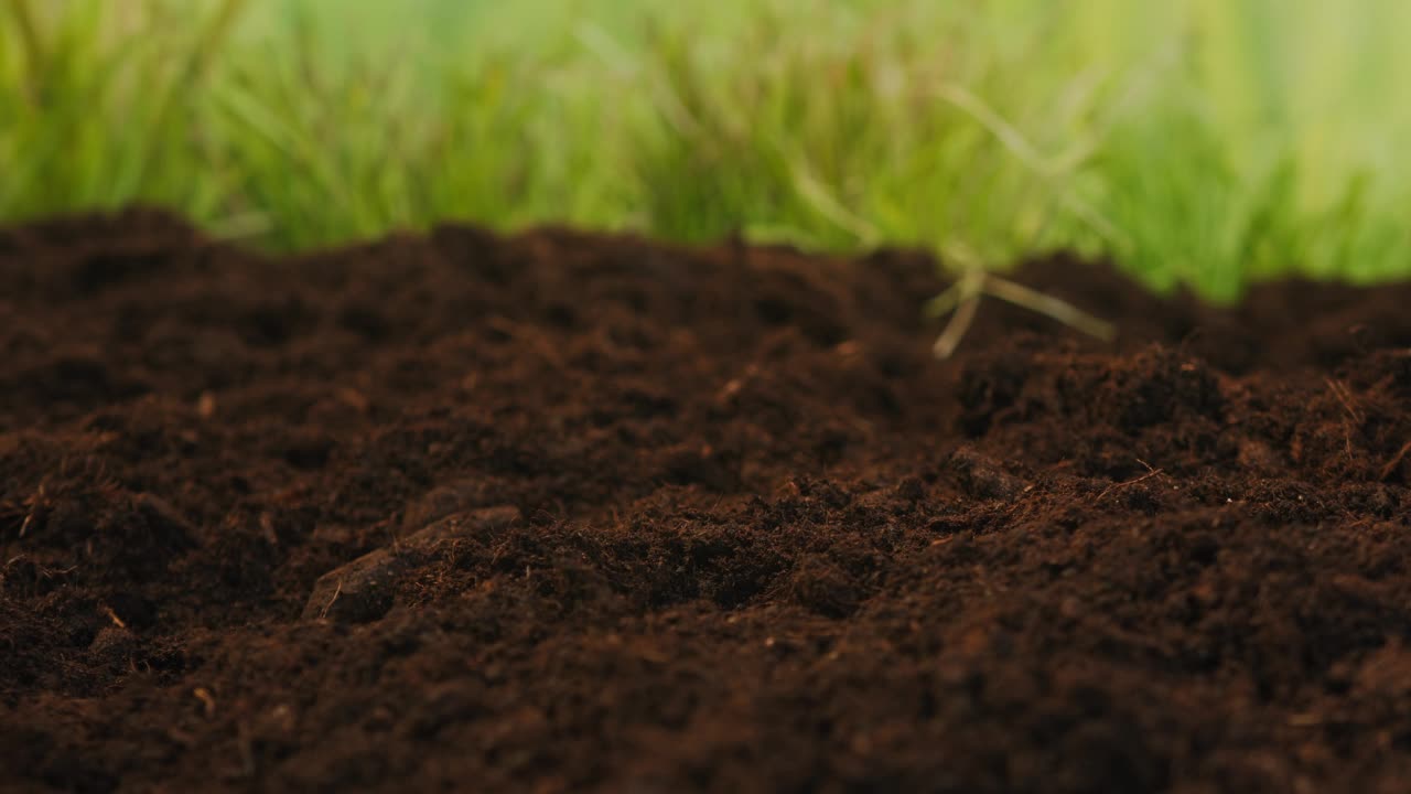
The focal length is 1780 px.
The physical length of the small stone in soil comes to roughly 5.0 centimeters.
